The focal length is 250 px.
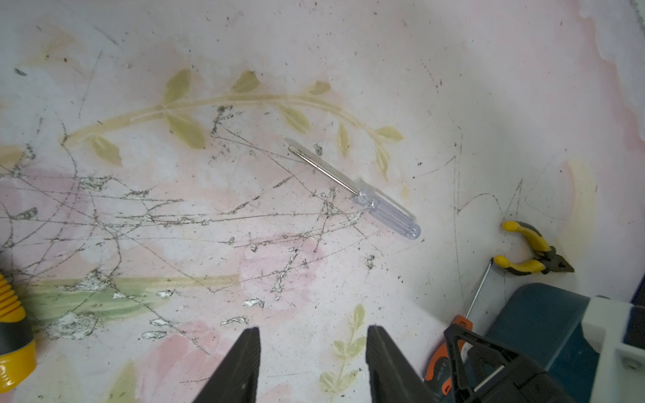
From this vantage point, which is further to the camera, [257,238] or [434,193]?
[434,193]

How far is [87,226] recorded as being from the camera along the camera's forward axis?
157 mm

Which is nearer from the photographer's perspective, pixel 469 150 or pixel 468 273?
pixel 469 150

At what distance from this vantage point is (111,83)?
153 millimetres

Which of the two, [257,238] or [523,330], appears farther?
[523,330]

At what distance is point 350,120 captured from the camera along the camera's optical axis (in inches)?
8.35

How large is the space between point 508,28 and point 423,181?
0.174 metres

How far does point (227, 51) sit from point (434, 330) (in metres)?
0.318

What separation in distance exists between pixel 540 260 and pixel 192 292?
383 mm

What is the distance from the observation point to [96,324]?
6.50 inches

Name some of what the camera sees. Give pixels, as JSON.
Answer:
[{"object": "clear-handled screwdriver", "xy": [385, 212]}]

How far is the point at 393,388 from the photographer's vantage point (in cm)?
6.8

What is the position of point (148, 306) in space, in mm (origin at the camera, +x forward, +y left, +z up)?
(175, 127, -71)

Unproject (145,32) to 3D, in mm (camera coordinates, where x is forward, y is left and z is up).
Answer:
(156, 114, 102)

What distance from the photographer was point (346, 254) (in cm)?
22.7

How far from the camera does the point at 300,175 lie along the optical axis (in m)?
0.203

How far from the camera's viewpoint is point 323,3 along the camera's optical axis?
19.3cm

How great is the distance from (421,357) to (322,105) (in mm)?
269
